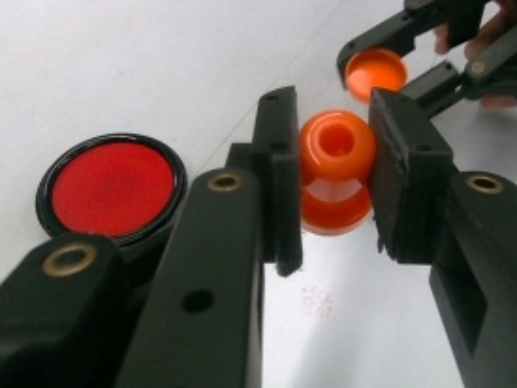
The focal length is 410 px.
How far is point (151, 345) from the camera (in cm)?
4.4
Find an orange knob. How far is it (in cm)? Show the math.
Location: (335, 136)
Edges: (337, 112), (337, 232)
Size in the image = 232 − 112 = 120 px
True size ≈ 3.0 cm
Depth = focal length × true size / size in the image = 410 × 3.0 / 120 = 10.2 cm
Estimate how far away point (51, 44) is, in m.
0.27
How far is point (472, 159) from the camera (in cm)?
26.2
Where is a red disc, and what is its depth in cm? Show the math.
Location: (115, 185)
Edges: (62, 223), (162, 156)
Size in the image = √((162 − 62)² + (223 − 156)²) = 120 px
True size ≈ 5.5 cm
Depth = focal length × true size / size in the image = 410 × 5.5 / 120 = 18.8 cm
